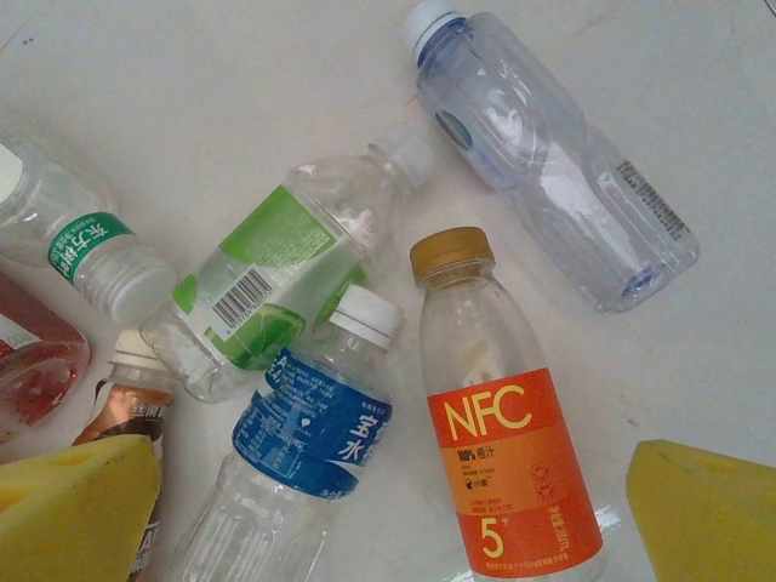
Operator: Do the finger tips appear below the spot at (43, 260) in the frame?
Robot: yes
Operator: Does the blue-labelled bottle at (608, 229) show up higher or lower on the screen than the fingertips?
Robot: higher
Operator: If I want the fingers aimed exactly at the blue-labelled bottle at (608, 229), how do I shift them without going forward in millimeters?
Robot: right: 96 / up: 2
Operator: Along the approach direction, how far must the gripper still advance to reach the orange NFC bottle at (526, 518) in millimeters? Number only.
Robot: 57
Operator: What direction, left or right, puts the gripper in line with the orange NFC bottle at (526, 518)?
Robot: right
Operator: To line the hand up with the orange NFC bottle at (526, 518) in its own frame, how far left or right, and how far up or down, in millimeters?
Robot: right: 53 / down: 90
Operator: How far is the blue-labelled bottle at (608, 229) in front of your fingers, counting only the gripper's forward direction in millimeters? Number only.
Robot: 133
